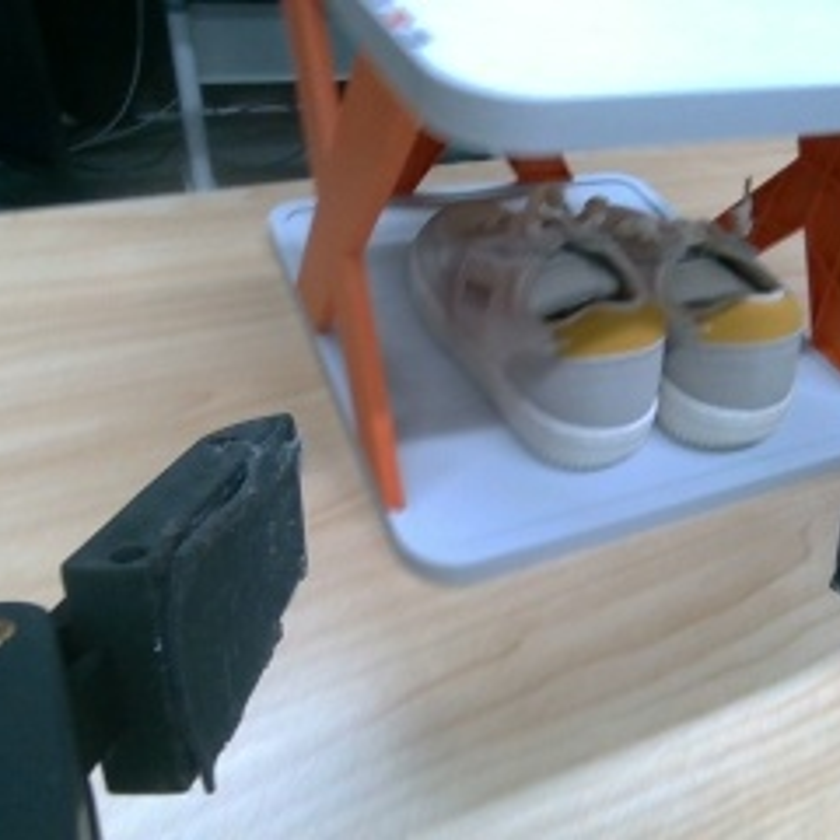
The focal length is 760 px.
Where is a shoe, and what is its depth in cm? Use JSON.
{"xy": [540, 313], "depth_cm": 28.5}
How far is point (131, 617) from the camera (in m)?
0.06
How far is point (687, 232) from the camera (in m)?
0.31
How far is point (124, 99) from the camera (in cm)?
166.3
